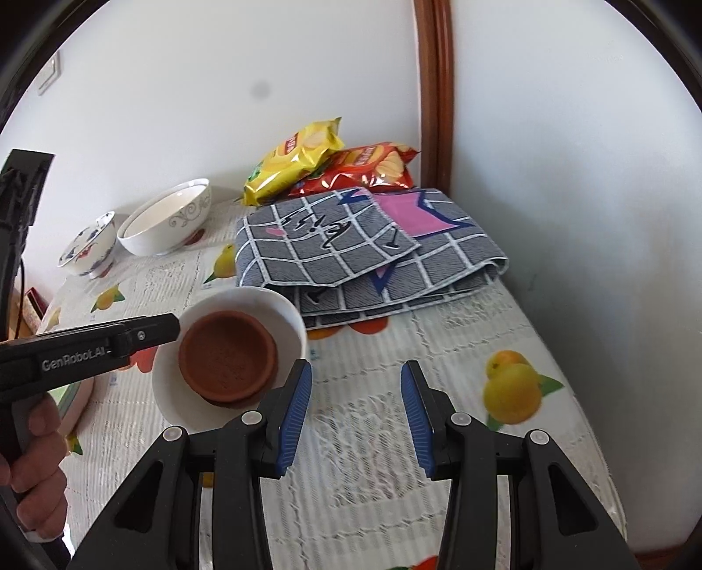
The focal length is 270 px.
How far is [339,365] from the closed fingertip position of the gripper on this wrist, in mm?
89

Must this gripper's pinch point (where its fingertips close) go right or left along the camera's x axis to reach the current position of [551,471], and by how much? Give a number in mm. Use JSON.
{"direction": "right", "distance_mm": 54}

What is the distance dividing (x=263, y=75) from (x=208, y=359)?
0.488 meters

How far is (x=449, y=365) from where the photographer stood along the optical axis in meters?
0.205

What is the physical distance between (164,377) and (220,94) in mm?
490

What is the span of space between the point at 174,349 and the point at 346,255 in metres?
0.180

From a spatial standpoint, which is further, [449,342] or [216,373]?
[449,342]

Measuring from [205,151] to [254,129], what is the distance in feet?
0.351

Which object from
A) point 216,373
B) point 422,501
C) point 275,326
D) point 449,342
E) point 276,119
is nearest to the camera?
point 422,501

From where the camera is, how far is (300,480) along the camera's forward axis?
152mm

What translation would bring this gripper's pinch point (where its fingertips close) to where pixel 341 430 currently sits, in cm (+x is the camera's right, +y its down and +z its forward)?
(-1.2, 5.7, 4.7)

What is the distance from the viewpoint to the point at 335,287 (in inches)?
9.71

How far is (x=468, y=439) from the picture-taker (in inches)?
2.60

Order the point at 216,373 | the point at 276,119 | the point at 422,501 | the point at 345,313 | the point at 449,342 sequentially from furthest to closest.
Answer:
1. the point at 276,119
2. the point at 345,313
3. the point at 449,342
4. the point at 216,373
5. the point at 422,501

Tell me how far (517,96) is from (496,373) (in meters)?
0.367

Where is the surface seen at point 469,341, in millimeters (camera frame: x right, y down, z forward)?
(97, 36, 217)

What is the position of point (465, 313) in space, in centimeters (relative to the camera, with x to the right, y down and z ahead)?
(10.1, 1.3, 23.8)

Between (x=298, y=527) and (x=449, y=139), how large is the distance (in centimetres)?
61.7

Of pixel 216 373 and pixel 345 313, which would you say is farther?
pixel 345 313

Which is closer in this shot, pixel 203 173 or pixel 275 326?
pixel 275 326

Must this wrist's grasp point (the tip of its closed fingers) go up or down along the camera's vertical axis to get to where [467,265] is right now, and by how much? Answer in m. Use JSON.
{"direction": "up", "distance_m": 0.065}

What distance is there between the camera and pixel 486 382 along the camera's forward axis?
0.189 m

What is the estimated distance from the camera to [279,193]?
40.6cm

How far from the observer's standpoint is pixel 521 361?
19.4cm

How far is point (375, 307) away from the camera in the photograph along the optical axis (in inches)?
9.26

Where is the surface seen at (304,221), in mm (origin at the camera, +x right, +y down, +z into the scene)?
(-60, -90, 299)

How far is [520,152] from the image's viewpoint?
0.976 feet
